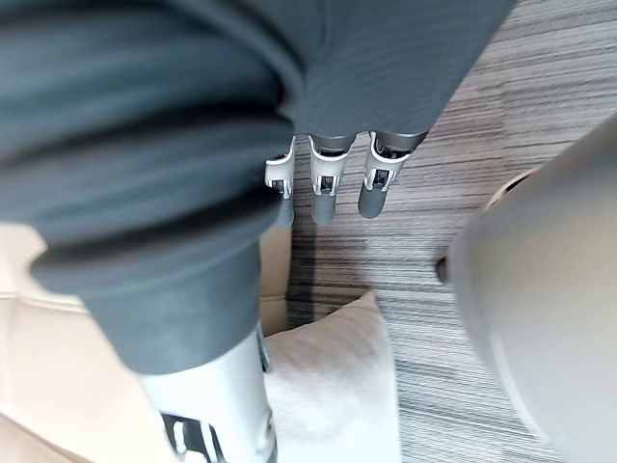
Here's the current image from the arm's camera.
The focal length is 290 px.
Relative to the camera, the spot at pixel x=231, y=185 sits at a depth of 0.058 m.
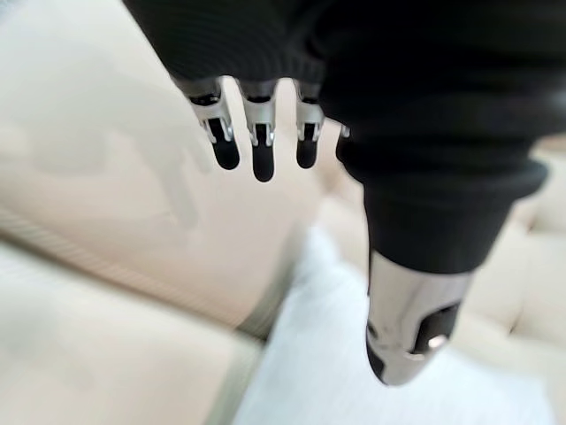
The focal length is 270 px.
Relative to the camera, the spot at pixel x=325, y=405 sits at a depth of 0.211 m.
